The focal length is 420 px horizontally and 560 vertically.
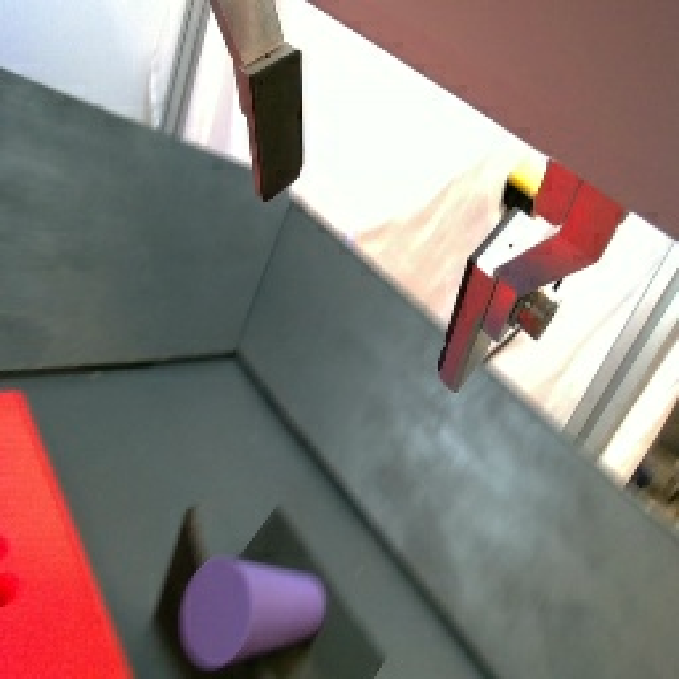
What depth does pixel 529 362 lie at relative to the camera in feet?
1.844

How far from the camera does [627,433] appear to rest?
0.471m

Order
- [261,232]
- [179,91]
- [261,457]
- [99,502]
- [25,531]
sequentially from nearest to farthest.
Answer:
1. [25,531]
2. [99,502]
3. [261,457]
4. [261,232]
5. [179,91]

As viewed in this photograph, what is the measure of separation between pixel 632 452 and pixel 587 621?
0.172 metres

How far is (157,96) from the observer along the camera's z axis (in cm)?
96.0

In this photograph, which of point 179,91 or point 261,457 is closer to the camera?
point 261,457

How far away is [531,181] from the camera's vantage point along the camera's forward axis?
48.7 cm

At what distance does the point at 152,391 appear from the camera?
432mm

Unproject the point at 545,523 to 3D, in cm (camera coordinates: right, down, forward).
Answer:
(21.7, 13.8, 41.8)

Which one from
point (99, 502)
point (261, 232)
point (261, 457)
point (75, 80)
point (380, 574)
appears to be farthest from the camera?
point (75, 80)

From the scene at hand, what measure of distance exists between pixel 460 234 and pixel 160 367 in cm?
42.7

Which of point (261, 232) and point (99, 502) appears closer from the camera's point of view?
point (99, 502)

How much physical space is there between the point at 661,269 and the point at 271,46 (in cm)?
49.5

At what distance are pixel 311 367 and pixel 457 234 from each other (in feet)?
0.867

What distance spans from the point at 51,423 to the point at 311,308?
31.5 cm

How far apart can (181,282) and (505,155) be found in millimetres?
442

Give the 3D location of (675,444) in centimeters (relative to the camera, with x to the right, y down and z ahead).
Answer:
(199.9, 44.4, 239.4)

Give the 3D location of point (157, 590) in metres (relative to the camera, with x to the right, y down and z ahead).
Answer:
(-0.122, 0.130, 0.288)

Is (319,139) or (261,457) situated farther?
(319,139)

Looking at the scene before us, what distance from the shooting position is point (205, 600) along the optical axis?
0.591 ft

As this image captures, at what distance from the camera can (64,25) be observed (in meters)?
0.800

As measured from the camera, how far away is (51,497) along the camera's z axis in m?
0.242

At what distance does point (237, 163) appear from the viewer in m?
0.582
